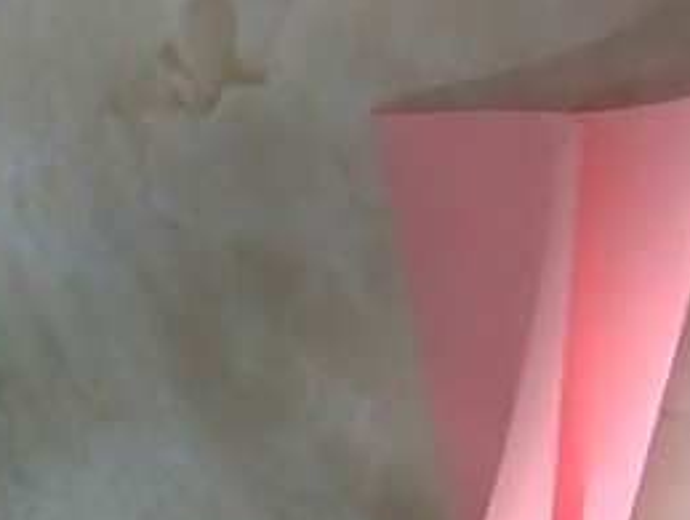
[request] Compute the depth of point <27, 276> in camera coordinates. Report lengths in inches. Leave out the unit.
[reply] 15.2
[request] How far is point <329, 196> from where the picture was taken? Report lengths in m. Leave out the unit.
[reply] 0.223
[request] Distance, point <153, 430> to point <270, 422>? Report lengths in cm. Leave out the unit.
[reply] 7.6
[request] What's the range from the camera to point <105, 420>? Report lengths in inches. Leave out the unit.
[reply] 14.5
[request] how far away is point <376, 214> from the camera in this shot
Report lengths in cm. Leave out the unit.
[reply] 21.1
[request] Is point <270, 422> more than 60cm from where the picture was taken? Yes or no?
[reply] no
